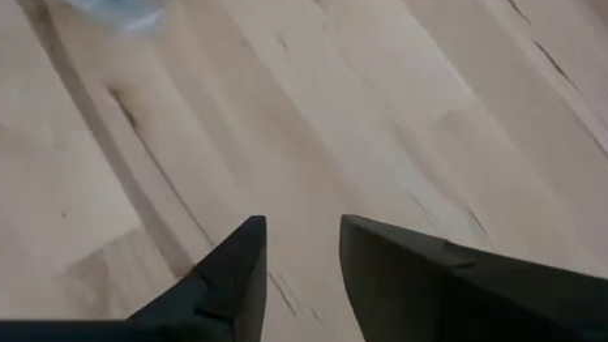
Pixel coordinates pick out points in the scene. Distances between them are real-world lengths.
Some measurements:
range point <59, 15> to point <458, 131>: 20.5 cm
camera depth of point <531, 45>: 24.7 cm
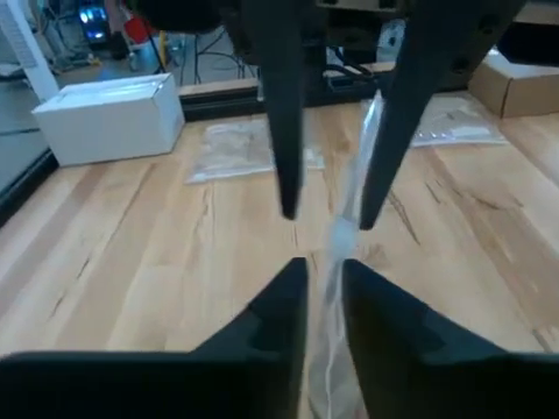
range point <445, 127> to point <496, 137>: 6.2 cm
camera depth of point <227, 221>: 37.8 cm
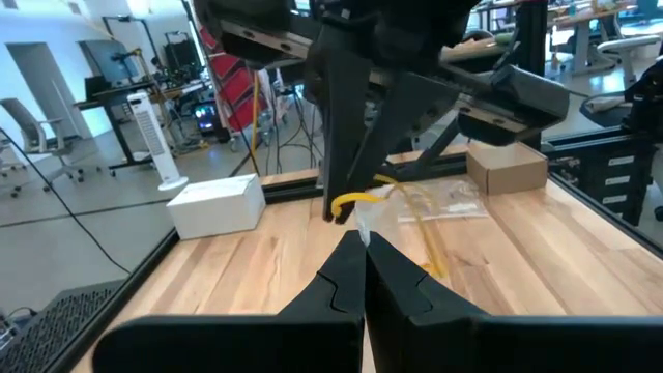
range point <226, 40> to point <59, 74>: 580.9 cm
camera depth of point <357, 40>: 16.1 cm
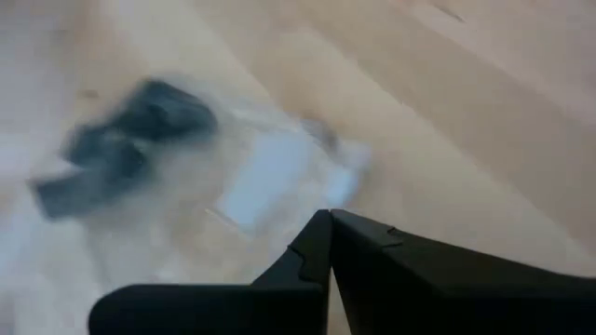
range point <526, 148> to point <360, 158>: 6.8 cm
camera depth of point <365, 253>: 7.2 cm
